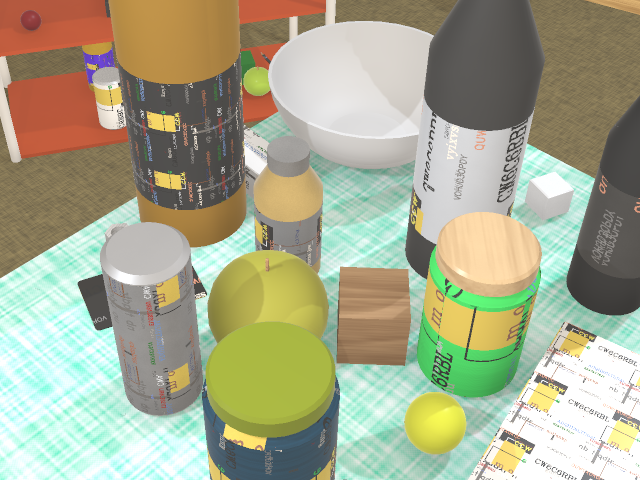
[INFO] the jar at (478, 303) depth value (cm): 58.4
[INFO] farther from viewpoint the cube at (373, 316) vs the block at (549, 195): block
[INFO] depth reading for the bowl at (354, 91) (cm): 89.0
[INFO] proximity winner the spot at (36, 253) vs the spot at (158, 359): spot at (158, 359)
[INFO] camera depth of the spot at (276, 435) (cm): 46.4
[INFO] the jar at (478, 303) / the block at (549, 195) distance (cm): 21.8
